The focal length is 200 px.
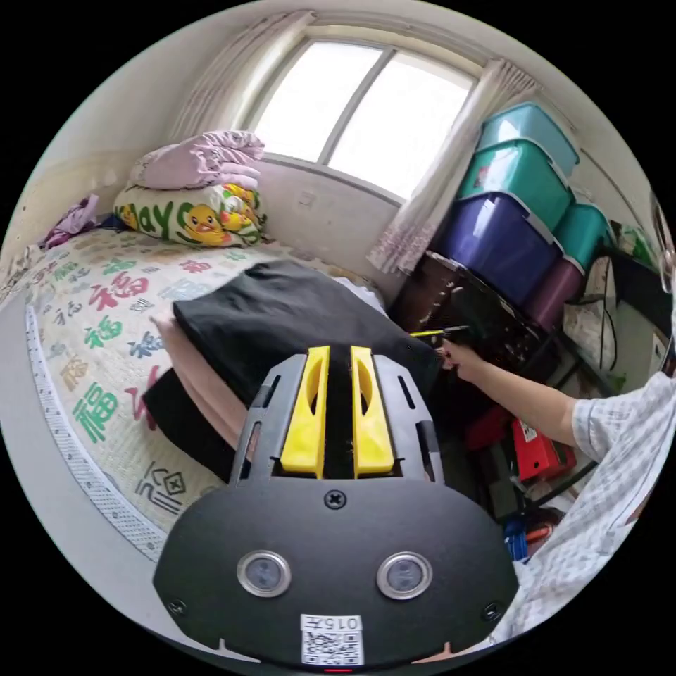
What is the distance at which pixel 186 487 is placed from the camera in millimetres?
247

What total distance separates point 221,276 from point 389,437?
0.873 meters

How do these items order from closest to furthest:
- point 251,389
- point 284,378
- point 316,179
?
1. point 284,378
2. point 251,389
3. point 316,179

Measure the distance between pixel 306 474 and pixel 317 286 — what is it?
0.474 meters

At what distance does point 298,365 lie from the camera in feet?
0.337

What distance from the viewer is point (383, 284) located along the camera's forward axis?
1.272 meters

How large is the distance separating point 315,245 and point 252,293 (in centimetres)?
103.3

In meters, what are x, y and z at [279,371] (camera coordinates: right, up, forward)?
(-0.031, -0.013, 0.098)

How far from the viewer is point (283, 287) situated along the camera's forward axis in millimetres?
441

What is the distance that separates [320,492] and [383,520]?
19 millimetres

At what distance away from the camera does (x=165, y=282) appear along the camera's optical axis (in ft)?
1.819

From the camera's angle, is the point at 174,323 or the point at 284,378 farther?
the point at 174,323

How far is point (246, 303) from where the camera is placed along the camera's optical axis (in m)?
0.362

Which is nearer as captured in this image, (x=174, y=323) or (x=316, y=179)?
(x=174, y=323)

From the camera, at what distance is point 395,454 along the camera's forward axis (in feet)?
0.209

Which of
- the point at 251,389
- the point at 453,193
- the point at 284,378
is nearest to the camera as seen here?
the point at 284,378

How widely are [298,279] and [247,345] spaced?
0.245 meters

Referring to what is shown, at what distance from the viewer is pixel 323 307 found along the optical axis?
440mm

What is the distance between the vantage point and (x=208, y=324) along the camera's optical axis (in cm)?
31.1

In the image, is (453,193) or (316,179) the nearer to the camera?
(453,193)

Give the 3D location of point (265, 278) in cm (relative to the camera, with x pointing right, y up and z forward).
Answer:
(-18.2, 16.4, 45.3)

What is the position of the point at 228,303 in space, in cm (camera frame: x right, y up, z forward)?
(-22.2, 8.4, 35.5)

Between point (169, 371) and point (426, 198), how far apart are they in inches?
48.77
